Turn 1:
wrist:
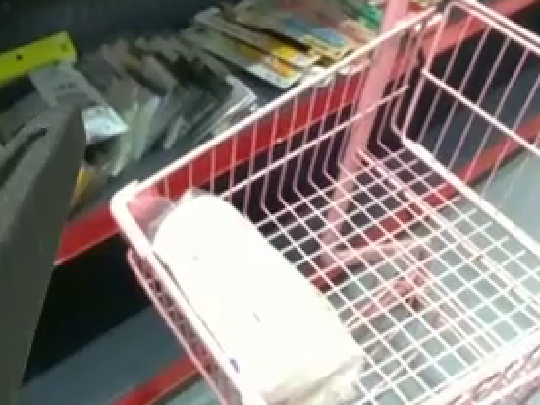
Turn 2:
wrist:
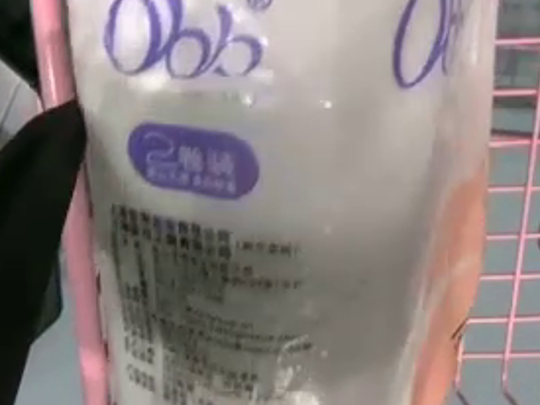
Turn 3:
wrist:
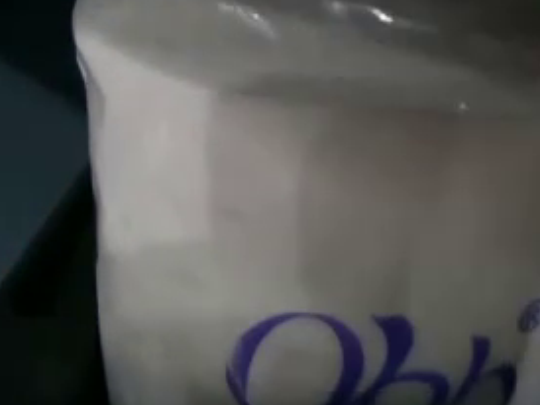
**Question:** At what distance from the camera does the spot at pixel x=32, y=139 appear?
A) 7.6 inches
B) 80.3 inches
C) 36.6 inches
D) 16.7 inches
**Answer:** D)

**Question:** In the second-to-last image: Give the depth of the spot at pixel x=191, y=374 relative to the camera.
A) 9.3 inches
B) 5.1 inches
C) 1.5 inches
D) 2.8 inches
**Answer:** B)

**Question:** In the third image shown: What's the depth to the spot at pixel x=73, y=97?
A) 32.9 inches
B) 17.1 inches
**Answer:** B)

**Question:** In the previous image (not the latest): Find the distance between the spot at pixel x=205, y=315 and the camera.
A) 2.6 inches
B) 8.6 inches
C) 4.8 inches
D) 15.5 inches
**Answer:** C)

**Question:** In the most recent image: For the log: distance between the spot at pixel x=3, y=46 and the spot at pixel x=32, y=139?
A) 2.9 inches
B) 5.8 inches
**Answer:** A)

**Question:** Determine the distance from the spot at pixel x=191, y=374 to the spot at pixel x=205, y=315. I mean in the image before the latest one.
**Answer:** 0.6 inches.

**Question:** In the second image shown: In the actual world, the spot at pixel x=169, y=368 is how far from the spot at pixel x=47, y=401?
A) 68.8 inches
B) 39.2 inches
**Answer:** B)

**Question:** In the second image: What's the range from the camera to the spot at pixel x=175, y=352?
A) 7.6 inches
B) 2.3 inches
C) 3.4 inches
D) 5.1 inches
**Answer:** D)

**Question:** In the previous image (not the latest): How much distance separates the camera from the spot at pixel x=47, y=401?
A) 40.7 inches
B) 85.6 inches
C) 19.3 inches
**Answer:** A)

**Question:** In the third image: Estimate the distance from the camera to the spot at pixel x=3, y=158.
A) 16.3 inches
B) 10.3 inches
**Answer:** A)

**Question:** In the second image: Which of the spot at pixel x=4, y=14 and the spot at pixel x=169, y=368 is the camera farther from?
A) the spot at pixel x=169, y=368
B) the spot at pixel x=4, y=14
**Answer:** B)

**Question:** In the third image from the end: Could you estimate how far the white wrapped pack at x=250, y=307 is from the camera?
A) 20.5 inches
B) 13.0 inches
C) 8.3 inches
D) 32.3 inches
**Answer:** A)

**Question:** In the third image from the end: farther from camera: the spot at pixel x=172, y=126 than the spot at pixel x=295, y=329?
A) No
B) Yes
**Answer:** B)

